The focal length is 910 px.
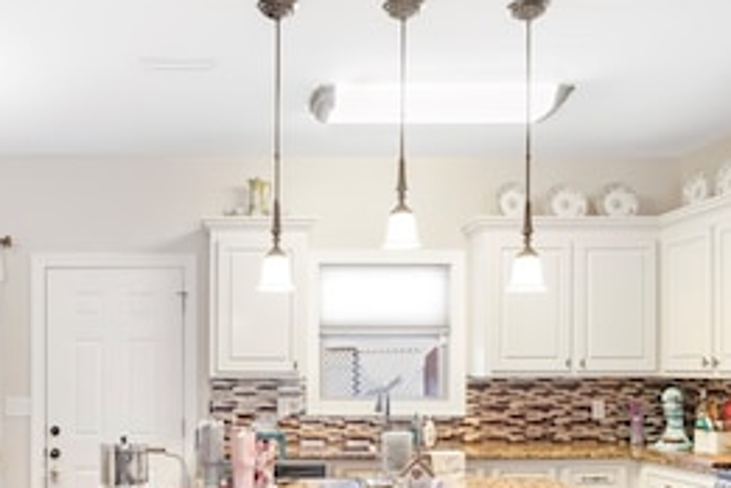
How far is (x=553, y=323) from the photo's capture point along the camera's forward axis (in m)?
5.26

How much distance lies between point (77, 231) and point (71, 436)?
123cm

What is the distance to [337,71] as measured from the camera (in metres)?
3.99

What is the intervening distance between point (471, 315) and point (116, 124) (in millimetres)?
2233

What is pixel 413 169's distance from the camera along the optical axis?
5608 millimetres

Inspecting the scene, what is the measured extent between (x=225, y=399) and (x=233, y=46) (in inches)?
92.6

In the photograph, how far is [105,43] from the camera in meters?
3.63

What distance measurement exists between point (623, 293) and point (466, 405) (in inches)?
42.9

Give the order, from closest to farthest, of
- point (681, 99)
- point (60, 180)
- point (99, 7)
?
point (99, 7) < point (681, 99) < point (60, 180)

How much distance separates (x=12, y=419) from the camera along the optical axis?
521cm

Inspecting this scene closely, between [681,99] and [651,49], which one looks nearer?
[651,49]

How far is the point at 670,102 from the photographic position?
460cm

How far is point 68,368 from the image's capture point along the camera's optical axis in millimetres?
5290

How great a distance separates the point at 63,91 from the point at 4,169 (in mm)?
1467

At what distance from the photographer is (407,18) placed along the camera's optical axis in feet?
11.1

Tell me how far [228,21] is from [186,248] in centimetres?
225

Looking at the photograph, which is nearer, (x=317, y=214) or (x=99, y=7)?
(x=99, y=7)

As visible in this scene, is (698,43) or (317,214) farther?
(317,214)

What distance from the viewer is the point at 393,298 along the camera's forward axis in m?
5.29

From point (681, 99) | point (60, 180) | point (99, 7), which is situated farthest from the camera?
point (60, 180)

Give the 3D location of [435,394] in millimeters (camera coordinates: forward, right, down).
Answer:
(5240, 395, 878)

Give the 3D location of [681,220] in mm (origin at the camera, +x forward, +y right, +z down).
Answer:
(5164, 1709, -106)

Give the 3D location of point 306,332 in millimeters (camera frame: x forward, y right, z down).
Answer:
(5122, -344, 509)
